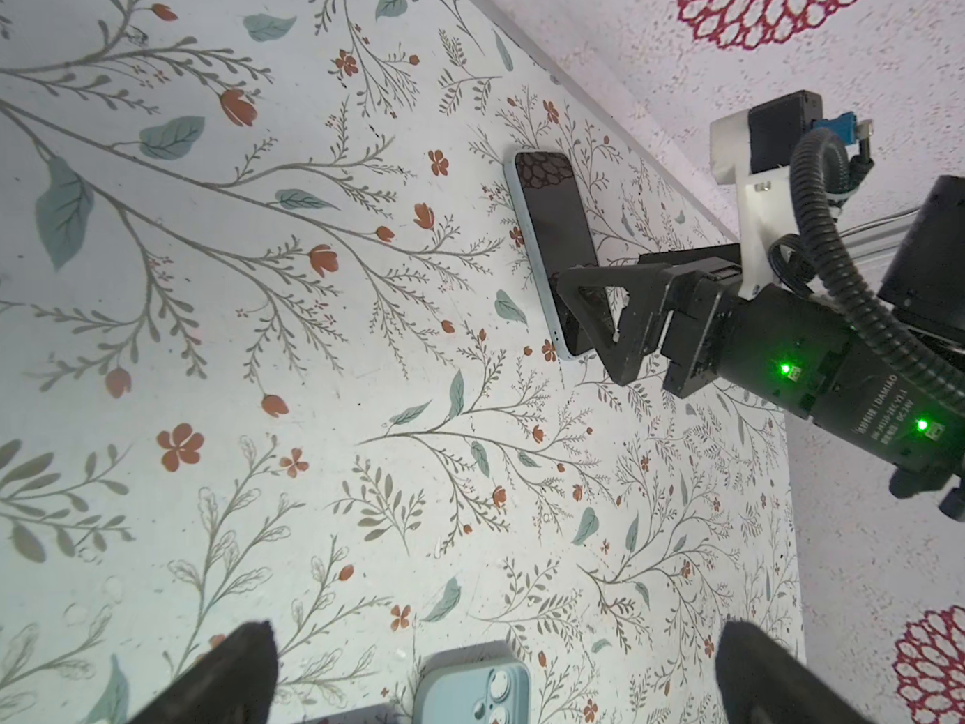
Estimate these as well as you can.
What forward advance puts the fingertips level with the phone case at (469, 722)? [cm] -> around 9 centimetres
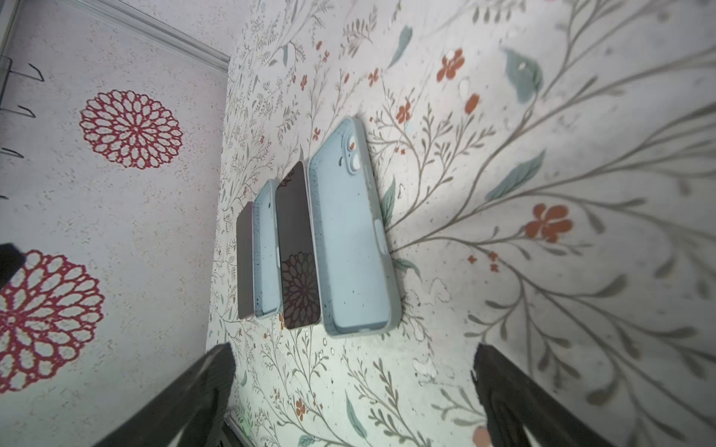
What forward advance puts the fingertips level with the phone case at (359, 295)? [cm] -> around 7 centimetres
